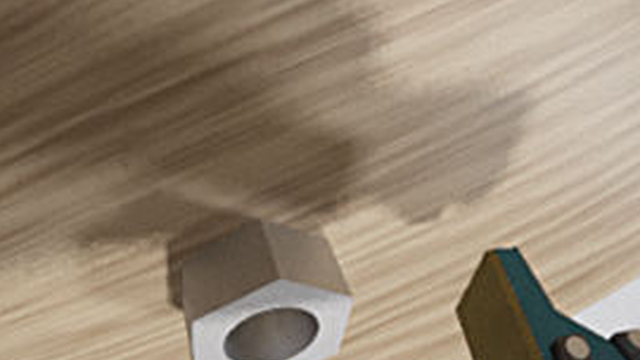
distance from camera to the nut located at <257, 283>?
Maybe 11 cm.

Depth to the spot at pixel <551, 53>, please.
Roughly 12 cm from the viewpoint.

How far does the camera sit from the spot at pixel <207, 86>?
Estimated at 10 cm.

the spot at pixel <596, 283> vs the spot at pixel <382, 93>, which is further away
I'd go with the spot at pixel <596, 283>.

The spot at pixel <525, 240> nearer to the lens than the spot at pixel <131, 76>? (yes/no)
no

